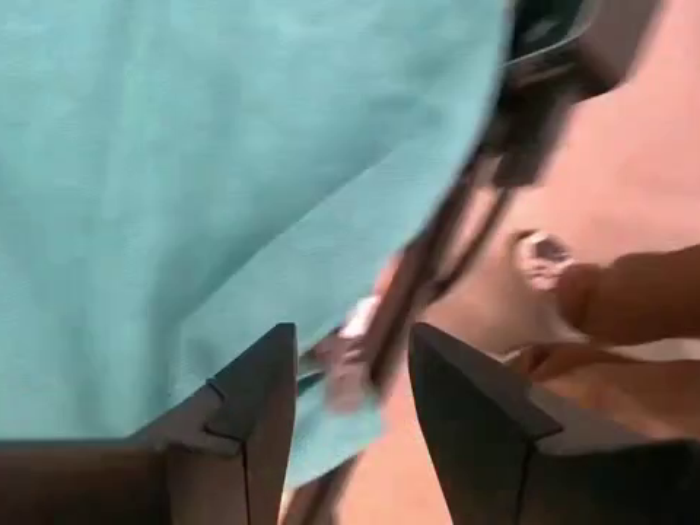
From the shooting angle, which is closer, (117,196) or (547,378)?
(117,196)

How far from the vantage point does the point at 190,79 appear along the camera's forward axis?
0.522ft

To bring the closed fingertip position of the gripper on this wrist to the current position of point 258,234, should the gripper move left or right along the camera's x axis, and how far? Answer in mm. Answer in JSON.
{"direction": "left", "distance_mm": 35}

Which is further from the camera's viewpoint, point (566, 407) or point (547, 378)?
point (547, 378)

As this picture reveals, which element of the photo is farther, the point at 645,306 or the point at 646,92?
the point at 646,92

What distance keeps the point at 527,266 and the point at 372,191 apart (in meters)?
1.078

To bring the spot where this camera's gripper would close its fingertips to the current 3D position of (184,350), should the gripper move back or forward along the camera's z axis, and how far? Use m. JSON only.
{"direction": "forward", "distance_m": 0.051}

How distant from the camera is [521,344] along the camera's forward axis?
1183 mm

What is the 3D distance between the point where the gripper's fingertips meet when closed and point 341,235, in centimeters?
6.5

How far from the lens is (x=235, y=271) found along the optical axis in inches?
6.62

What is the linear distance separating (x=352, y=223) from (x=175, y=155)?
66 mm

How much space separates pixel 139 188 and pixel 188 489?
139mm

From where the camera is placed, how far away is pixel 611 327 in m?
0.957

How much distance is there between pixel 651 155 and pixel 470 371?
1435mm

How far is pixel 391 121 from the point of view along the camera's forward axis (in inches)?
7.33

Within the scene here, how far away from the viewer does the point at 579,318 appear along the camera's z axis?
1.036 m

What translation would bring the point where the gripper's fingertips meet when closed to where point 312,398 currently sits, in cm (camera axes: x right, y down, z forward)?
(-1.6, 3.3, 7.3)

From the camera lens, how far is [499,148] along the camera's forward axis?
0.640ft

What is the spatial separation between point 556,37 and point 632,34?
0.026 metres

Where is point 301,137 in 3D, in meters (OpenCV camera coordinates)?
(-0.018, -0.046, 0.175)

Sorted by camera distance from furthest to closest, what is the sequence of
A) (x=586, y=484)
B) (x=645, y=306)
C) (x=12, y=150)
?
(x=645, y=306), (x=12, y=150), (x=586, y=484)

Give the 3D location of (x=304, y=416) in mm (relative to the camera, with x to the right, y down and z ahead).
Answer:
(-18, 60, 182)

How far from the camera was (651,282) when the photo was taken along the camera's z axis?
2.842ft

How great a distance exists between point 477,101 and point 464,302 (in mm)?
997

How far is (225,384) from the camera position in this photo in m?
0.072

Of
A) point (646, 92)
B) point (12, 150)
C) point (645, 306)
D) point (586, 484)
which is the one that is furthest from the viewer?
point (646, 92)

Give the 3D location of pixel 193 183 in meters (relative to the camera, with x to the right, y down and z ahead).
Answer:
(-0.055, -0.028, 0.162)
